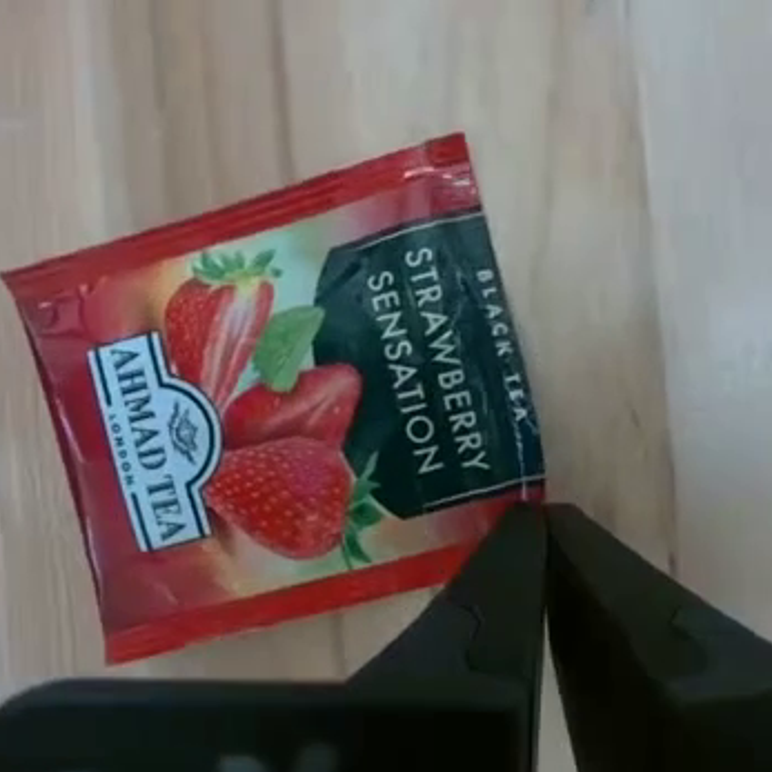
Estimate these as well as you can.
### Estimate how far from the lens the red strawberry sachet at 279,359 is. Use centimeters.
Around 9.5cm

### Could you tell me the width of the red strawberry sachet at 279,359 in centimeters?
Around 6.5cm

